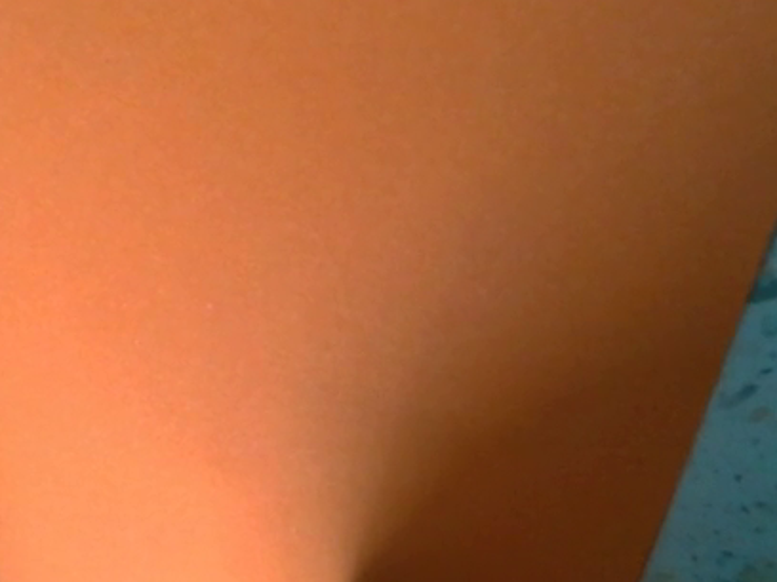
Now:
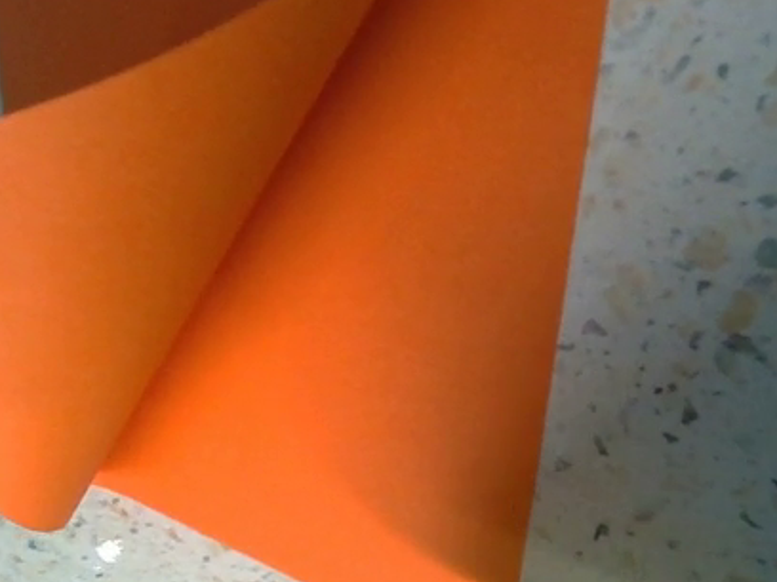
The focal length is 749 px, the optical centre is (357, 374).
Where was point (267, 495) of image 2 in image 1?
out of view
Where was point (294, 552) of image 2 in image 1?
out of view
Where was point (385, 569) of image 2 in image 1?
out of view
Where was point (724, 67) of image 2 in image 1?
out of view
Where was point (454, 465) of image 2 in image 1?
out of view
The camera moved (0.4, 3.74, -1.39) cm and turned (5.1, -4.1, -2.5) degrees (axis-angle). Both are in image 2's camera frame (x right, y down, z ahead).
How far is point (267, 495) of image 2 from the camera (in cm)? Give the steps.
Same point in image 1: out of view, so can't triangulate
Depth ≈ 12.3 cm
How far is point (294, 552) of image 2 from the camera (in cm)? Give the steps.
Same point in image 1: out of view, so can't triangulate
Depth ≈ 12.4 cm
